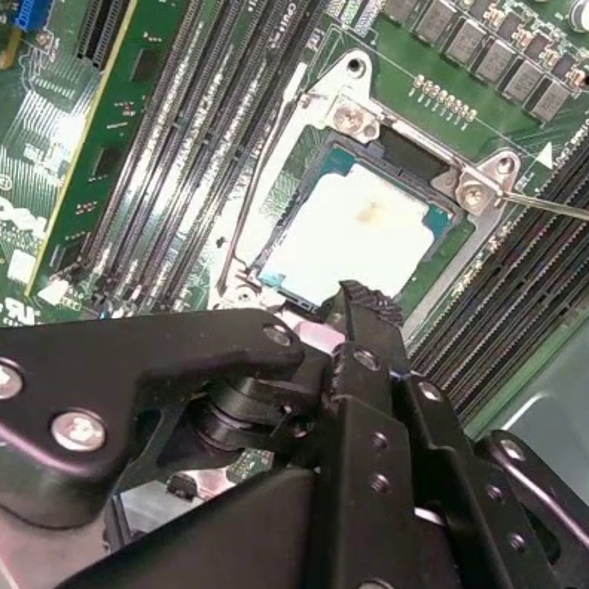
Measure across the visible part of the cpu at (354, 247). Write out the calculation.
Physical span ≈ 4.8 cm
Endpoints: (318, 304), (394, 185)
Apparent span = √((394 − 318)² + (304 − 185)²) = 141 px
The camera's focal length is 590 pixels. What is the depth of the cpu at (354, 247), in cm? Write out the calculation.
Distance from the camera = focal length × physical span ÷ apparent span = 590 × 4.8 ÷ 141 = 20.1 cm
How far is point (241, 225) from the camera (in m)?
0.186
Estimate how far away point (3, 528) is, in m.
0.064
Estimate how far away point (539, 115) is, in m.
0.174
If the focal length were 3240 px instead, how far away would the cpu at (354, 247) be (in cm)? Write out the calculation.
Distance from the camera = focal length × physical span ÷ apparent span = 3240 × 4.8 ÷ 141 = 110.3 cm
